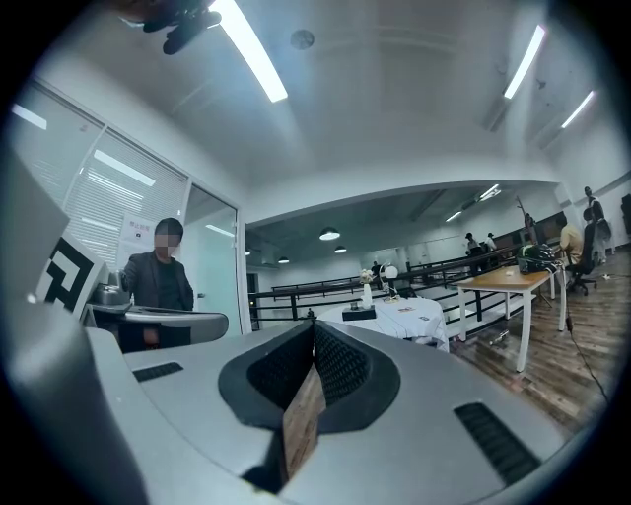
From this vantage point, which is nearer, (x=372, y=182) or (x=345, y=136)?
(x=372, y=182)

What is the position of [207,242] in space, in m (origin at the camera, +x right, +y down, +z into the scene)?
(-1.467, -0.112, 1.769)

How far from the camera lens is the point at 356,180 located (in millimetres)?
2018

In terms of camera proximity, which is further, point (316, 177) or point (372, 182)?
point (316, 177)

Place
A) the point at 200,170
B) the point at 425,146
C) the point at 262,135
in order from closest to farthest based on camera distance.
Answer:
1. the point at 200,170
2. the point at 425,146
3. the point at 262,135

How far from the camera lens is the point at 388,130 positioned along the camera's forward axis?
203.9 cm

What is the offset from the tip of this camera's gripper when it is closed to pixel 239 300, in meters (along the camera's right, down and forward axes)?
(-1.072, 0.651, 1.807)

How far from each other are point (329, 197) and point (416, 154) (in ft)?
5.265

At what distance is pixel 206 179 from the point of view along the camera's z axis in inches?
67.43

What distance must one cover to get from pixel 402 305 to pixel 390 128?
2825 millimetres

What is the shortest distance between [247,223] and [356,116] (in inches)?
107.06

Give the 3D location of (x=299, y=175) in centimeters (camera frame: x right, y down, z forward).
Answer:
(-27.1, -124.0, 229.6)

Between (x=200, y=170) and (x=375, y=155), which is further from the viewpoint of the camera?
(x=375, y=155)

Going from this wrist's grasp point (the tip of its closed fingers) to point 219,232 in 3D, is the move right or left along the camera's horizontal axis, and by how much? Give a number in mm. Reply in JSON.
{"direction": "left", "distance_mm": 1402}

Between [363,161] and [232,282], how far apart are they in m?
2.668

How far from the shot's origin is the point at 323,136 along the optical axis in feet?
7.675

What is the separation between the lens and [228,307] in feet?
5.992

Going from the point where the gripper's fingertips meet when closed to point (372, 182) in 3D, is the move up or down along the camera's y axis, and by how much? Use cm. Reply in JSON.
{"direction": "up", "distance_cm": 101.3}

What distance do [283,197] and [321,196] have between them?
628 mm

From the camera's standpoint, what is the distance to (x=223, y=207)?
2.023m

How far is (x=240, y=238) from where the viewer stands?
7.022 feet

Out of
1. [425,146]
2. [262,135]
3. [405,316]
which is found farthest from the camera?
[262,135]

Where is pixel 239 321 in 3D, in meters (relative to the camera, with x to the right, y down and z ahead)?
(-1.072, 0.990, 1.845)

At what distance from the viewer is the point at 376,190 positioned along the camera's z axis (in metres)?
1.906

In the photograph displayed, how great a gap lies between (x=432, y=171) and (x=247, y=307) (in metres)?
3.418

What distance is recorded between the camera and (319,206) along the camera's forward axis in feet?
7.001

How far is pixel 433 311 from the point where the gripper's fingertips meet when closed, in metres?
1.110
